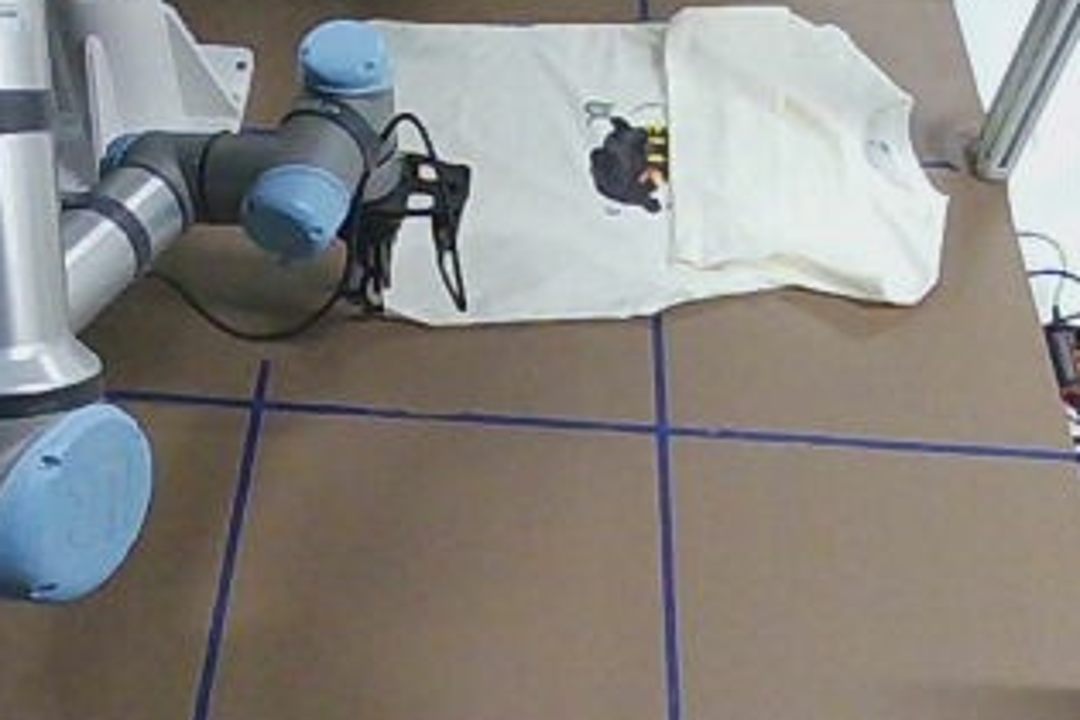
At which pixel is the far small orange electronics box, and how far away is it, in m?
(1078, 351), 1.382 m
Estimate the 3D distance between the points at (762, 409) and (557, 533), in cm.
25.7
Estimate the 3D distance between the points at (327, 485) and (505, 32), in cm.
70.3
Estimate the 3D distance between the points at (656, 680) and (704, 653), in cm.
5.0
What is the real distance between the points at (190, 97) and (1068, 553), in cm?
103.1
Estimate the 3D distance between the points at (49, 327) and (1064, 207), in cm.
133.7
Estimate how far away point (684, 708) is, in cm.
107.0
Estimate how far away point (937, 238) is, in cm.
137.6
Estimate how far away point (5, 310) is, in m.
0.679
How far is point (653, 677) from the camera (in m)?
1.088
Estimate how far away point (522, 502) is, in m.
1.188
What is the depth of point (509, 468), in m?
1.214
